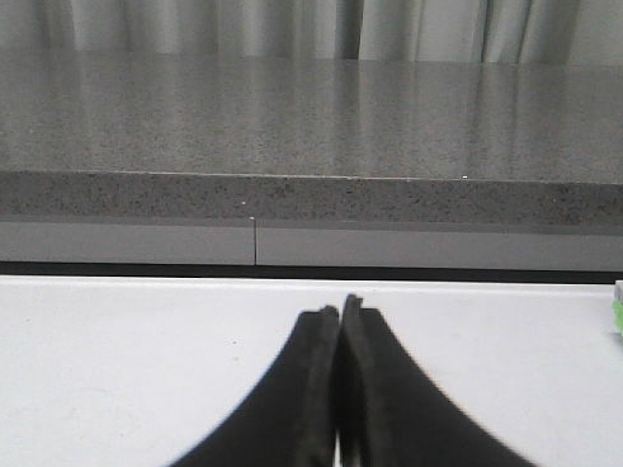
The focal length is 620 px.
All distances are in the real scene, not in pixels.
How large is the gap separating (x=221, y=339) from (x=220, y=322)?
0.023 m

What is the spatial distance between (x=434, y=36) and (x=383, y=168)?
0.618 metres

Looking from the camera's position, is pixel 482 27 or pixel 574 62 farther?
pixel 574 62

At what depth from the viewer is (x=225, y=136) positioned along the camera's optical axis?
606mm

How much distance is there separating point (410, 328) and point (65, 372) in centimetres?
24.5

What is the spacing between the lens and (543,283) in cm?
54.7

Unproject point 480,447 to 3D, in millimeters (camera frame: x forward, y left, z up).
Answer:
(72, -19, -24)

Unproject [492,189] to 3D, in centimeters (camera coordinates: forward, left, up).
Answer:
(50.0, -14.8, 3.6)

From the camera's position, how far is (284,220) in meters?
0.520

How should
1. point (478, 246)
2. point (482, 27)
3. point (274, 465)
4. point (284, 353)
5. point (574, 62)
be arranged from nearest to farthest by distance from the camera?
point (274, 465), point (284, 353), point (478, 246), point (482, 27), point (574, 62)

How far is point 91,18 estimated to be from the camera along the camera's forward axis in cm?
106.0

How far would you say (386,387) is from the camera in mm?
89

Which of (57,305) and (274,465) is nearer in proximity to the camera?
(274,465)

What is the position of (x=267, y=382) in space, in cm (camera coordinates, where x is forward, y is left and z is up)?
(9.4, 0.7, -2.2)

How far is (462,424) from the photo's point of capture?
0.078m

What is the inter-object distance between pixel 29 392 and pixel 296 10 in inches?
32.38

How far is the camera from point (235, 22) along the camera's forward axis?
3.499ft

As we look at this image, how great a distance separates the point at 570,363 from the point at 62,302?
387 millimetres

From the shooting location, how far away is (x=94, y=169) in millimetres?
510

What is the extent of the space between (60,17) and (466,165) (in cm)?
84.6

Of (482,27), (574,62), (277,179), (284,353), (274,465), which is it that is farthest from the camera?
(574,62)

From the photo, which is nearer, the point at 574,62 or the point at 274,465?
the point at 274,465

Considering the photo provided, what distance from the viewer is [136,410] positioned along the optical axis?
0.394 meters
